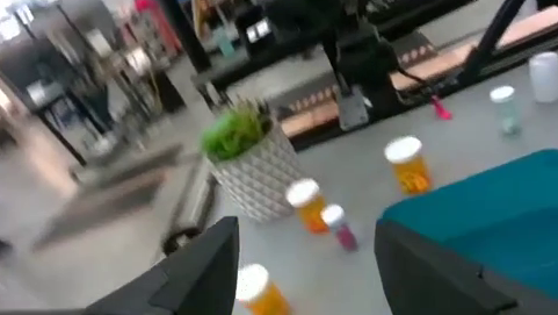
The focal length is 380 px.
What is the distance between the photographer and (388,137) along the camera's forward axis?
0.616m

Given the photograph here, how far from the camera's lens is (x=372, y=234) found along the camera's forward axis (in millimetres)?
471

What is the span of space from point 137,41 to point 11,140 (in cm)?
190.2

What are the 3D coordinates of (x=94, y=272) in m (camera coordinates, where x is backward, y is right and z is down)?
(-2.357, -1.179, 0.735)

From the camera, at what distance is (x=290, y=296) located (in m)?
0.451

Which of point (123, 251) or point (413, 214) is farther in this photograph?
point (123, 251)

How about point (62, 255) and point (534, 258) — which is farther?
point (62, 255)

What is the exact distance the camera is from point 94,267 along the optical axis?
240.9cm

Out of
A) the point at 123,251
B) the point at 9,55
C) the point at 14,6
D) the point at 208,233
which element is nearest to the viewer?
the point at 208,233

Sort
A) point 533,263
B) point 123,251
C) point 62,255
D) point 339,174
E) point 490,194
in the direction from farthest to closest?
point 62,255
point 123,251
point 339,174
point 490,194
point 533,263

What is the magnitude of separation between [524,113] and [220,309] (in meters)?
0.562

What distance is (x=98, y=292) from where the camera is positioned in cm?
216.1

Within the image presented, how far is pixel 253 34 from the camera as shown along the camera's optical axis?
1.576 feet

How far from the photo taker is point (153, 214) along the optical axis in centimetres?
260.0

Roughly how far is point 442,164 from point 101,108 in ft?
12.644

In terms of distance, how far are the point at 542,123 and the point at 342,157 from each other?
0.916 feet

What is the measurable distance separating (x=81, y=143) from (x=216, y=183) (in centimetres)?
371.6

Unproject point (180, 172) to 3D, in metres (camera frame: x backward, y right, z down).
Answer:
(-2.933, -0.772, 0.119)

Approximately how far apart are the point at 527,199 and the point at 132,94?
4110 millimetres

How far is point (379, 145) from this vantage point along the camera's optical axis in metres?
0.609

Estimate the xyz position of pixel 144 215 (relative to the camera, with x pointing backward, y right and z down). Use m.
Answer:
(-2.650, -0.958, 0.414)

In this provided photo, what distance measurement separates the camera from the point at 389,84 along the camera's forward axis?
2.089 feet

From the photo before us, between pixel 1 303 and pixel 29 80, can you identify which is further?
pixel 29 80
